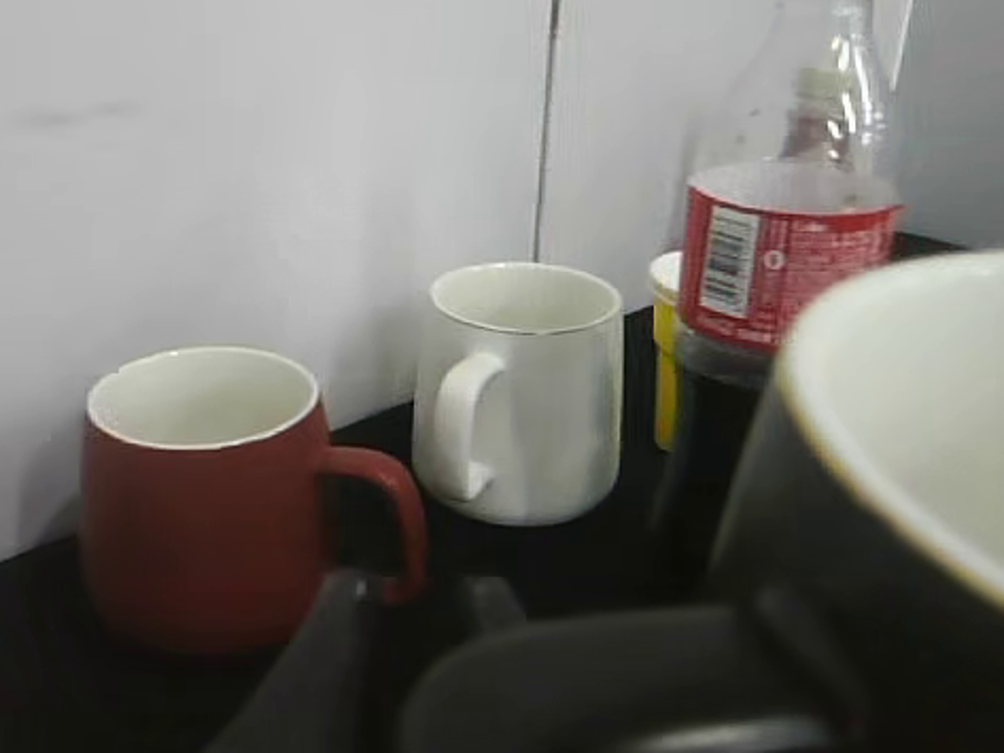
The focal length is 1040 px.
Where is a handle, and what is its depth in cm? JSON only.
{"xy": [463, 480], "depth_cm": 40.1}
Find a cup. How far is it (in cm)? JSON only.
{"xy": [209, 454], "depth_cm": 32.2}
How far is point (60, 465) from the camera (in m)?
0.40
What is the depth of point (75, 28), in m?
0.36
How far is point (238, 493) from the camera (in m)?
0.33
